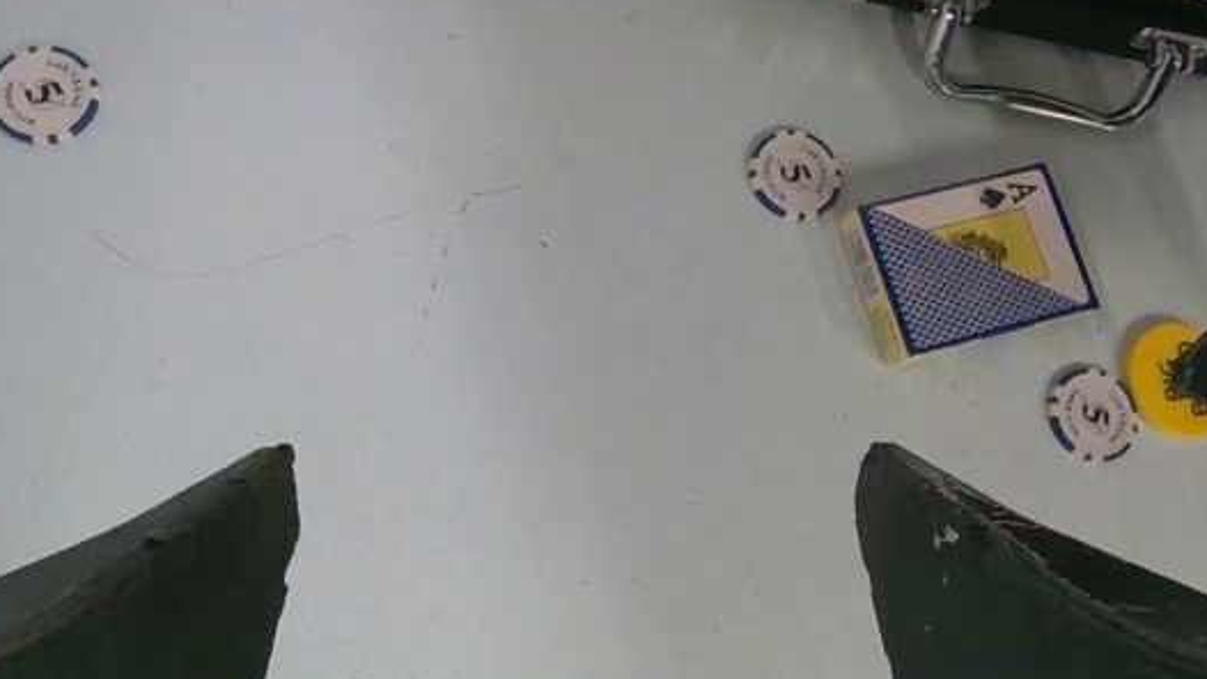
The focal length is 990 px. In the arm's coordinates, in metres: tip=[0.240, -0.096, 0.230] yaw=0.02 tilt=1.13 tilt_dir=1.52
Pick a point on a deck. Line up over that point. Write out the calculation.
Deck: at (976, 267)
Where the gripper would land: (491, 542)
Error right in the image: about 0.192 m
Error up in the image: about 0.108 m
Image right, in the arm's axes = (cos(yaw), sin(yaw)) = (cos(0.02), sin(0.02)) = (1.000, 0.020)
Image up, in the arm's axes = (-sin(yaw), cos(yaw)) = (-0.020, 1.000)
Move = error right * image right + error up * image up = 0.192 * (1.000, 0.020) + 0.108 * (-0.020, 1.000) = (0.190, 0.112) m
New position = tip + move = (0.240, -0.096) + (0.190, 0.112) = (0.430, 0.016) m
Distance to move = sqrt(0.190^2 + 0.112^2) = 0.221 m
Lined up already (within 0.02 m)? 0.221 >= 0.02, so no
